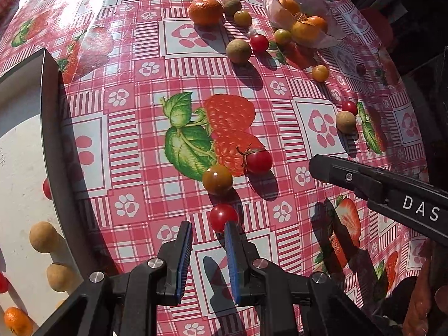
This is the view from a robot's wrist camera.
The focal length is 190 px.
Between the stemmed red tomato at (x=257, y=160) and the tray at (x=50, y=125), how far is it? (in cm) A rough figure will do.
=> about 17cm
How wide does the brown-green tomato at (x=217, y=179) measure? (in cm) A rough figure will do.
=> about 2cm
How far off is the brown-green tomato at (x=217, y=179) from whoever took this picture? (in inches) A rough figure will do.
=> about 5in
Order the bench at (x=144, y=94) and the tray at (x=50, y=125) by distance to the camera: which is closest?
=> the tray
